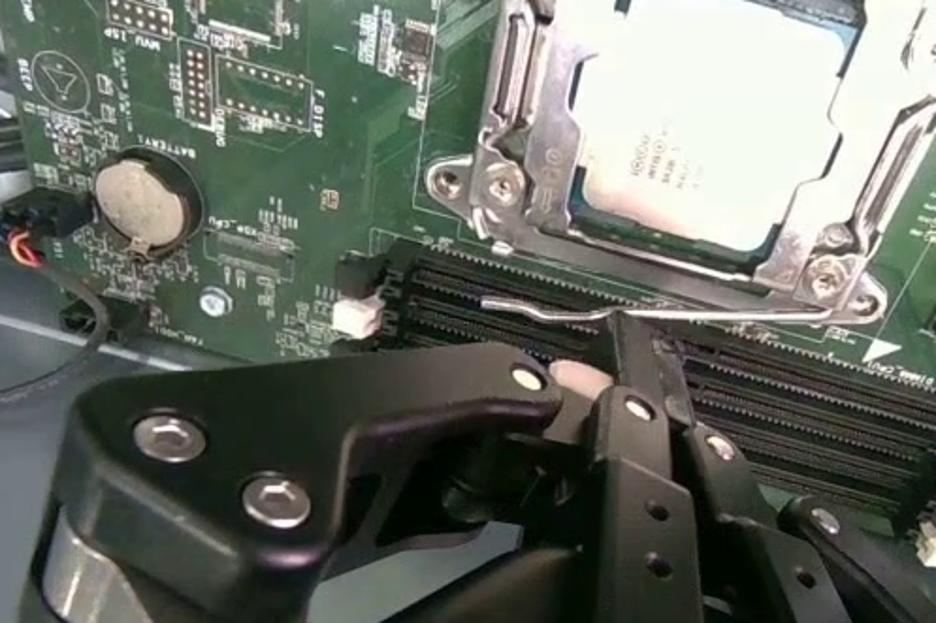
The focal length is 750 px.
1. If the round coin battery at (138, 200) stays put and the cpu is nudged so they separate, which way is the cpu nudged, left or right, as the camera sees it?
Right.
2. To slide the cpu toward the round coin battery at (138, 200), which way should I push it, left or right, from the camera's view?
Left.
